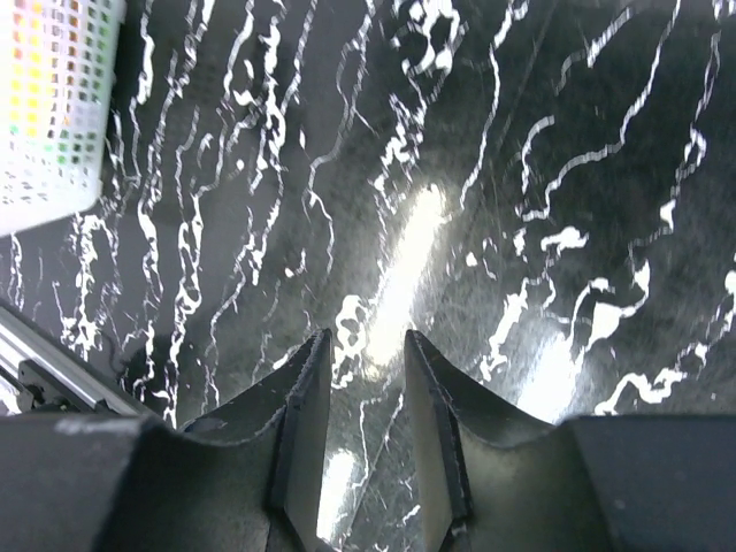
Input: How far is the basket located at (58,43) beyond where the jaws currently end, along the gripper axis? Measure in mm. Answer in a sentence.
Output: The fingertips would draw level with the basket located at (58,43) after a forward move of 271 mm.
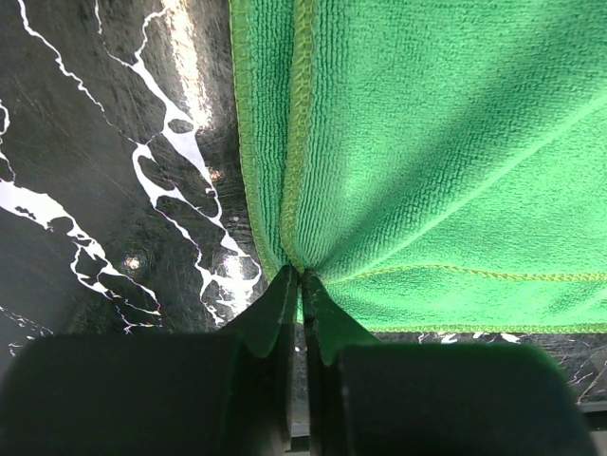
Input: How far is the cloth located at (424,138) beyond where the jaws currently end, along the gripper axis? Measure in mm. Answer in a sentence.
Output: The fingertips would draw level with the cloth located at (424,138) after a forward move of 14 mm.
